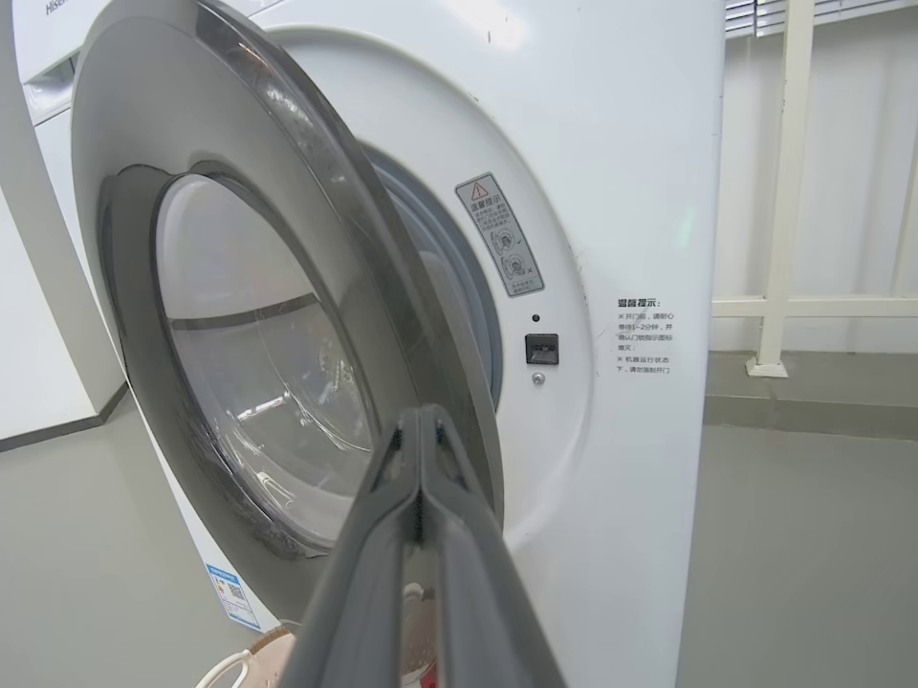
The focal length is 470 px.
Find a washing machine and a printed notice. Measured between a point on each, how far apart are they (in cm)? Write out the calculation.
Washing machine: at (335, 256), depth: about 17.1 cm
Printed notice: at (484, 199), depth: about 31.2 cm
Offset across the image: about 10.9 cm
Depth offset = 31.2 - 17.1 = 14.1 cm
Total distance = sqrt(offset across the image^2 + depth offset^2) = sqrt(10.9^2 + 14.1^2) = 17.8 cm
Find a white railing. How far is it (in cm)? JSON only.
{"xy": [773, 307], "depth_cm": 103.8}
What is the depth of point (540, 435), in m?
0.363
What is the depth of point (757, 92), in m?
0.985
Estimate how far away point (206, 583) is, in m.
0.868
